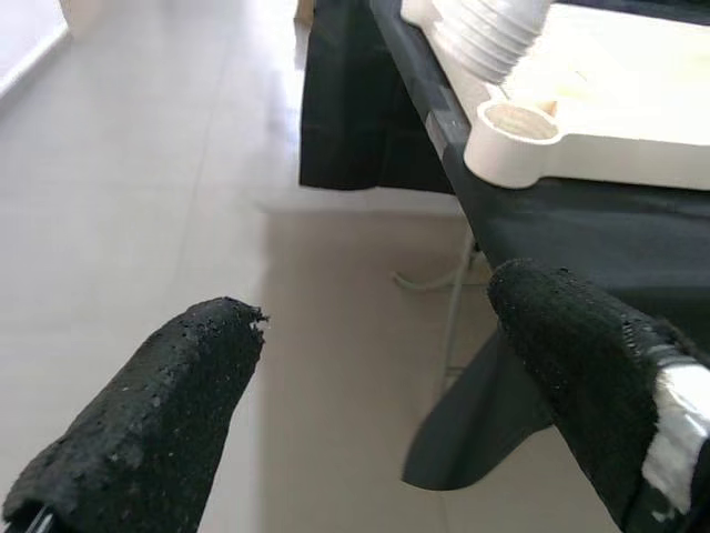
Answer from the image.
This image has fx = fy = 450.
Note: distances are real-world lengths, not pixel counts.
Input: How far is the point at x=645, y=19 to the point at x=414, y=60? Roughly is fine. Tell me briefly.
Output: Best guess: 38 centimetres.
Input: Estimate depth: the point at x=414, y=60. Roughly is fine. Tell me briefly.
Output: 48 centimetres.
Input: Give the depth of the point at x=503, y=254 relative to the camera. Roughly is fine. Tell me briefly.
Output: Depth: 30 centimetres.
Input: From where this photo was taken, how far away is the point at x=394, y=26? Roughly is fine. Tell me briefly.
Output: 55 centimetres, roughly.
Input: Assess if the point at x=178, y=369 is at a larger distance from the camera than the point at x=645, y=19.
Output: no
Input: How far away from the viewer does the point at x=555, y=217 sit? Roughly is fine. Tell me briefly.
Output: Estimated at 33 centimetres.
